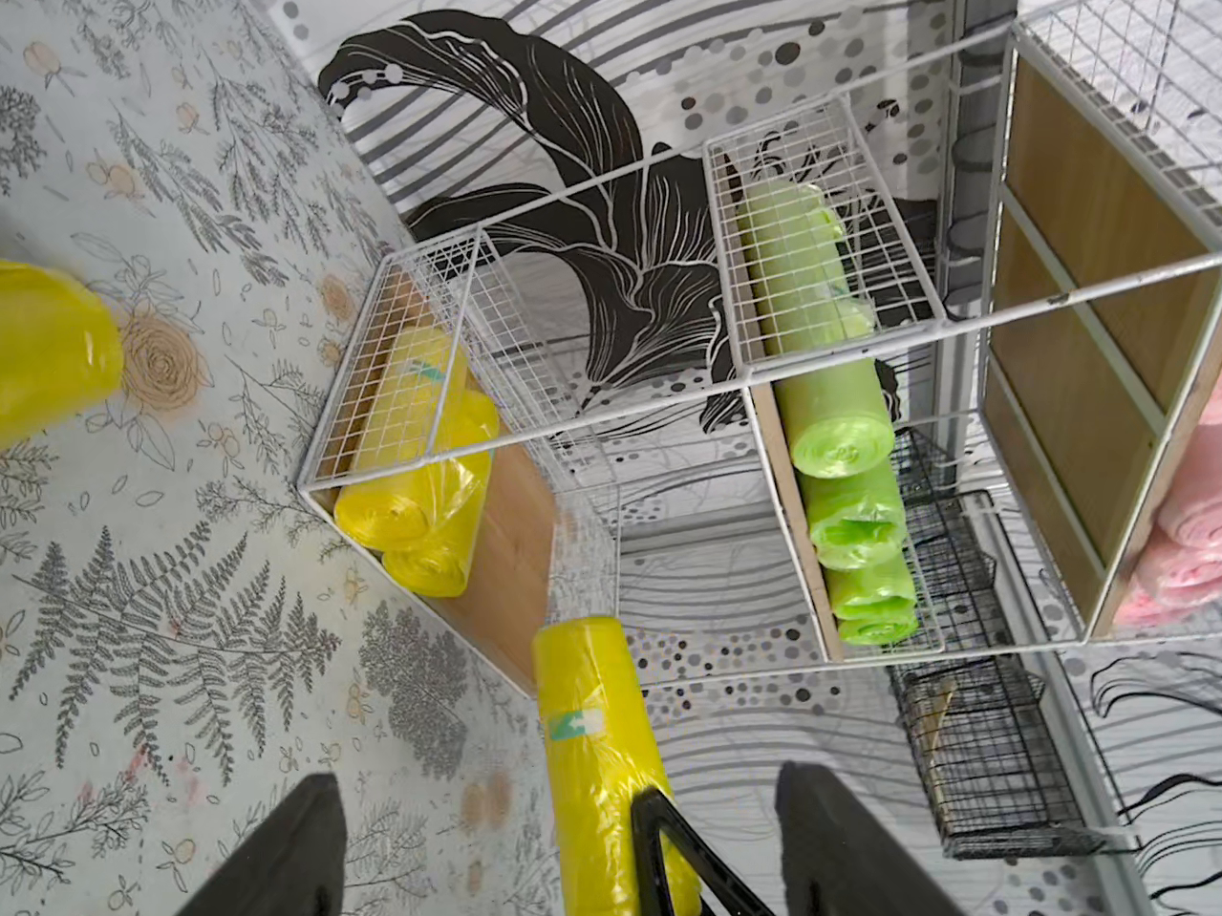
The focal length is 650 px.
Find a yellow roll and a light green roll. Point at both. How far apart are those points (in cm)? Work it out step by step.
Yellow roll: pixel (605, 766), depth ~ 30.3 cm
Light green roll: pixel (853, 507), depth ~ 33.1 cm
Offset across the image ~ 17.0 cm
Depth offset = 33.1 - 30.3 = 2.8 cm
Total distance = sqrt(offset across the image**2 + depth offset**2) = sqrt(17.0**2 + 2.8**2) = 17.2 cm
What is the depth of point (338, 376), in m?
0.395
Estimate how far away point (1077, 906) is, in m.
0.567
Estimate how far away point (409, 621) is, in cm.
41.9
